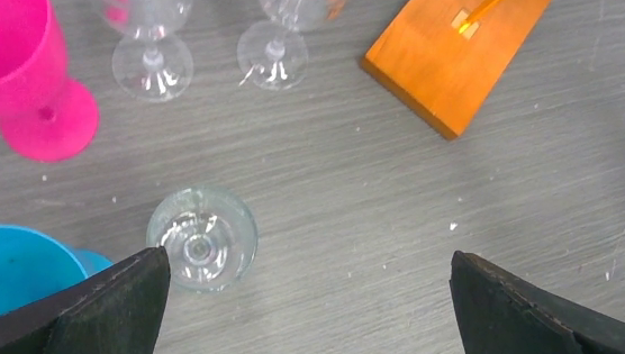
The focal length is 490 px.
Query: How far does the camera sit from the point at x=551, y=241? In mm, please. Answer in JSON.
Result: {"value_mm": 492}
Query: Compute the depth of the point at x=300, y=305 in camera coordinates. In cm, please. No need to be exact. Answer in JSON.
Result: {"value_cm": 41}
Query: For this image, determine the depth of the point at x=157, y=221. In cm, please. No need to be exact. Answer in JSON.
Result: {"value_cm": 30}
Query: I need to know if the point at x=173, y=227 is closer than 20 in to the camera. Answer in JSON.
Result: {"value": true}
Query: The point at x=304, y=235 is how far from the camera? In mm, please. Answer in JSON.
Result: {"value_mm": 429}
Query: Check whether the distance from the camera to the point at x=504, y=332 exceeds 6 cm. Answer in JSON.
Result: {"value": true}
